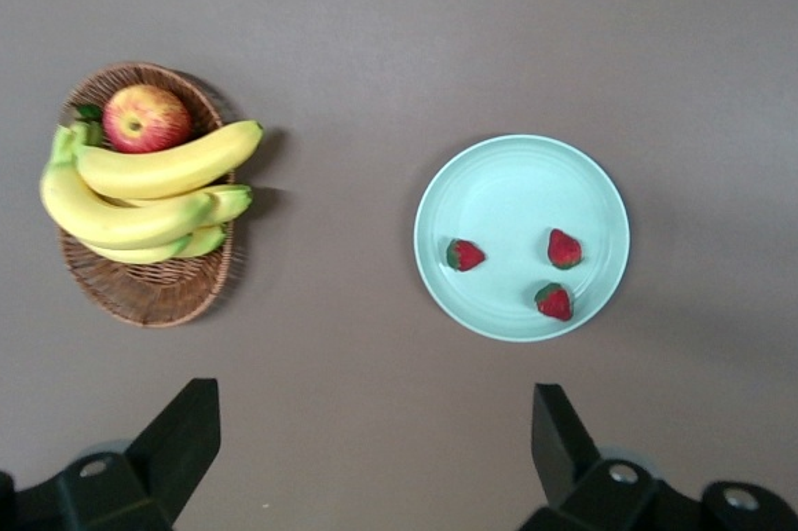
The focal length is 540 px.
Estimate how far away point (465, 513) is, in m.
0.59
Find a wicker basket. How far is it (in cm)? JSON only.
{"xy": [163, 295], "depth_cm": 59.0}
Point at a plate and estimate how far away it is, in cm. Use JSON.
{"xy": [511, 189], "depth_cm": 51.7}
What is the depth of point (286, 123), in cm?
54.7
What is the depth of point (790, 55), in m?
0.46
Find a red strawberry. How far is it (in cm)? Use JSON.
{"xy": [553, 301], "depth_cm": 50.1}
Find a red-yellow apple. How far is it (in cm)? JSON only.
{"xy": [145, 117], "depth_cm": 49.6}
